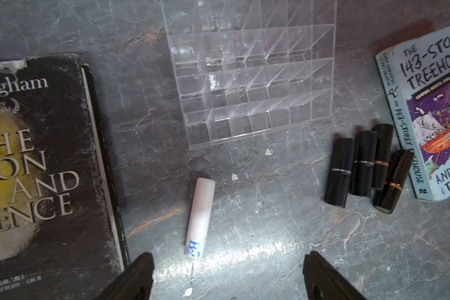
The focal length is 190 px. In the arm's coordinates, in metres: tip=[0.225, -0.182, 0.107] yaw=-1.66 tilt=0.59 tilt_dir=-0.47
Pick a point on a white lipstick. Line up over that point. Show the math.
White lipstick: pixel (199, 218)
Spot straight below the gripper: (207, 220)
Offset right in the picture ≈ -0.008 m
Offset up in the picture ≈ 0.001 m
Picture right, in the arm's axes = (cos(yaw), sin(yaw)) = (cos(-1.66), sin(-1.66)) = (-0.089, -0.996)
Picture up, in the arm's axes = (-sin(yaw), cos(yaw)) = (0.996, -0.089)
Move = offset right · picture right + offset up · picture up = -0.008 · (-0.089, -0.996) + 0.001 · (0.996, -0.089) = (0.002, 0.008) m
Target = tip + move = (0.225, -0.182) + (0.002, 0.008) = (0.227, -0.174) m
Length of the move = √(0.002² + 0.008²) = 0.008 m
Lined up to begin with (within 0.02 m)? 0.008 < 0.02, so yes
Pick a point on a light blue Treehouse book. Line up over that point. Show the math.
Light blue Treehouse book: pixel (446, 107)
Spot straight below the gripper: (207, 220)
Offset right in the picture ≈ 0.312 m
Offset up in the picture ≈ 0.119 m
Picture right, in the arm's axes = (cos(yaw), sin(yaw)) = (cos(-1.66), sin(-1.66)) = (-0.089, -0.996)
Picture up, in the arm's axes = (-sin(yaw), cos(yaw)) = (0.996, -0.089)
Move = offset right · picture right + offset up · picture up = 0.312 · (-0.089, -0.996) + 0.119 · (0.996, -0.089) = (0.091, -0.321) m
Target = tip + move = (0.225, -0.182) + (0.091, -0.321) = (0.316, -0.503) m
Length of the move = √(0.091² + (-0.321)²) = 0.334 m
Lined up to begin with (within 0.02 m)? 0.334 ≥ 0.02, so no
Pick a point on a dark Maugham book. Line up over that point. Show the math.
Dark Maugham book: pixel (24, 163)
Spot straight below the gripper: (207, 220)
Offset right in the picture ≈ -0.143 m
Offset up in the picture ≈ 0.049 m
Picture right, in the arm's axes = (cos(yaw), sin(yaw)) = (cos(-1.66), sin(-1.66)) = (-0.089, -0.996)
Picture up, in the arm's axes = (-sin(yaw), cos(yaw)) = (0.996, -0.089)
Move = offset right · picture right + offset up · picture up = -0.143 · (-0.089, -0.996) + 0.049 · (0.996, -0.089) = (0.062, 0.138) m
Target = tip + move = (0.225, -0.182) + (0.062, 0.138) = (0.287, -0.044) m
Length of the move = √(0.062² + 0.138²) = 0.151 m
Lined up to begin with (within 0.02 m)? 0.151 ≥ 0.02, so no
